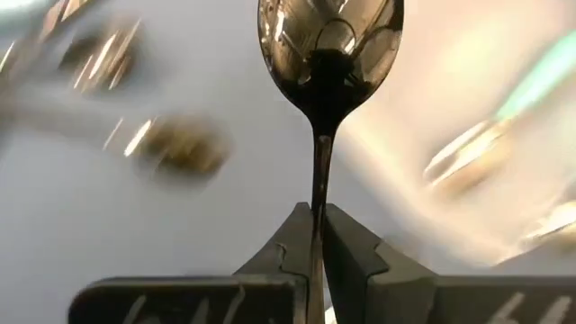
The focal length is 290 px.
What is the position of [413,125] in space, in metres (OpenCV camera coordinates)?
(0.096, -0.031, 0.226)

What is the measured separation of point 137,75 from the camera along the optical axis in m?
0.203

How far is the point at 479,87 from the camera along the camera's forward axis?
0.233 m

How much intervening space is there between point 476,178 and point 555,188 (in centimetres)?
7.4

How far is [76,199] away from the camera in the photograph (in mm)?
193

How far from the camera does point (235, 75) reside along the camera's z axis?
21.2 centimetres

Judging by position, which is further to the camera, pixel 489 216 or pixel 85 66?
pixel 489 216

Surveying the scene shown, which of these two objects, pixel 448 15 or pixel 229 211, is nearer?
pixel 229 211

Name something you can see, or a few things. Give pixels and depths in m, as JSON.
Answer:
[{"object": "all-metal spoon", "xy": [328, 36], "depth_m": 0.082}]

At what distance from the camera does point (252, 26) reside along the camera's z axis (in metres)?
0.215

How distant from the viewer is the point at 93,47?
0.654 feet

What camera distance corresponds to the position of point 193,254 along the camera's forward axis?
0.660 feet

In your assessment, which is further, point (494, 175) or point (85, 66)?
point (494, 175)

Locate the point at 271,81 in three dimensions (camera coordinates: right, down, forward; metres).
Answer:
(-0.014, -0.061, 0.215)

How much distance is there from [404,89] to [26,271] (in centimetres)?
29.2

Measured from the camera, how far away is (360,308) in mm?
62

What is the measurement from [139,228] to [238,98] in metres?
0.113

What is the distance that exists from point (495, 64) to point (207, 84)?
0.230 metres
